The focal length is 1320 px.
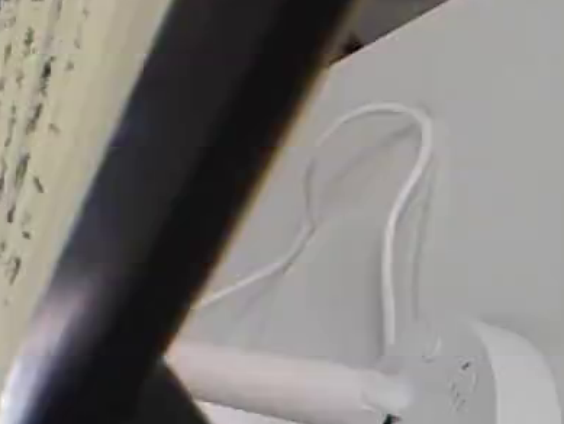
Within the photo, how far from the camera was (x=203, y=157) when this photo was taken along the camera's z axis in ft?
0.290

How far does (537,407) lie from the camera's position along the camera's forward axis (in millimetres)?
620

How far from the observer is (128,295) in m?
0.095

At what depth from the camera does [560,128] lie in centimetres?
69.6

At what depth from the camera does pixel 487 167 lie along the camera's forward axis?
74.7 centimetres

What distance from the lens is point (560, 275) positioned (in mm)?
655

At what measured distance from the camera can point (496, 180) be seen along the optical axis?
2.416 feet

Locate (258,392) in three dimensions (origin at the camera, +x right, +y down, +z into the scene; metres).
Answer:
(-0.012, 0.085, 0.640)

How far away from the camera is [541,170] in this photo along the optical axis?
0.697m

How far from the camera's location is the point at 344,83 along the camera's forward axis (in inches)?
38.52
